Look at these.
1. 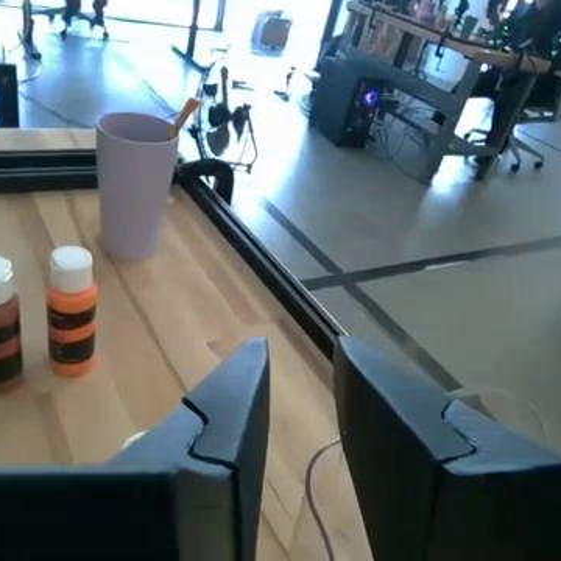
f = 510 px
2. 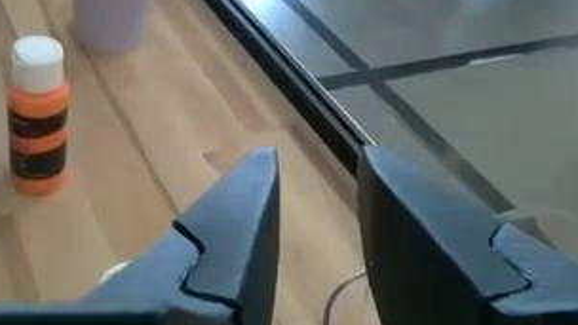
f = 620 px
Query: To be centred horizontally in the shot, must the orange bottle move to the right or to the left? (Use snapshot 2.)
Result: Right
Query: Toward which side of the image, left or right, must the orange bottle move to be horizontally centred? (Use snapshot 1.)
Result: Right
